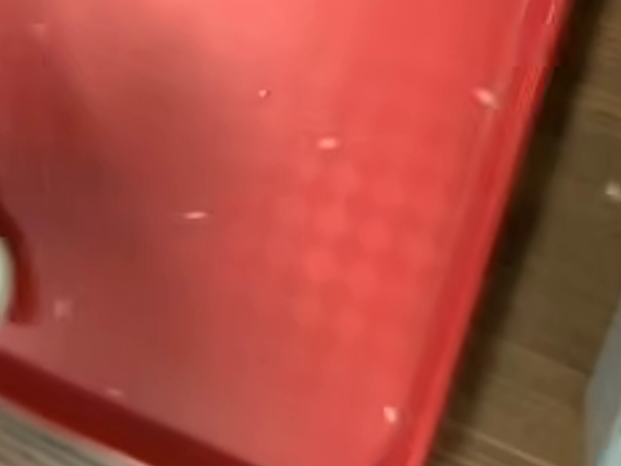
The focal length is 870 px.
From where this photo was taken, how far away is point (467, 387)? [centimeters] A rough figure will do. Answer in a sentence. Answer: From the viewpoint of this photo, point (467, 387) is 32 cm away.
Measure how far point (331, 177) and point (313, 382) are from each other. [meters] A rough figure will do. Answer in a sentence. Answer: Measured in 3D, the distance from point (331, 177) to point (313, 382) is 0.08 m.
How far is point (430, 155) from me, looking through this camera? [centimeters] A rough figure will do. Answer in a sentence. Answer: Point (430, 155) sits 31 cm from the camera.
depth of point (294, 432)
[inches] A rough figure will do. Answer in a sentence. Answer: Point (294, 432) is at a depth of 14 in.
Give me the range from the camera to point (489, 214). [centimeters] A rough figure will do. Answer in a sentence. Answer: Point (489, 214) is at a depth of 30 cm.
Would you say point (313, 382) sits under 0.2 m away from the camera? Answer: nope
